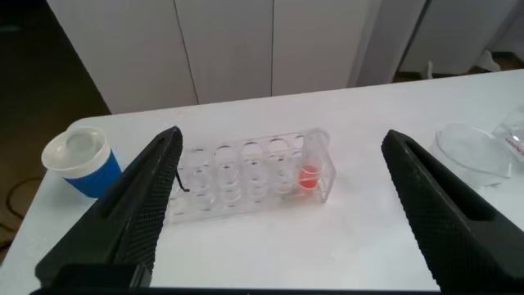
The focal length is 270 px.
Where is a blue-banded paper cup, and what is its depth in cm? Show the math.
Location: (77, 155)
Opposite edges: (68, 182), (102, 131)
Span in pixels = sqrt((102 - 68)**2 + (182 - 131)**2) = 61 px
True span ~ 7.8 cm
Depth = focal length * true span / span in pixels = 270 * 7.8 / 61 = 34.5 cm
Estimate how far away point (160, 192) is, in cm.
9.5
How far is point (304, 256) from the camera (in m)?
0.336
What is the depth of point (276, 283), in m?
0.316
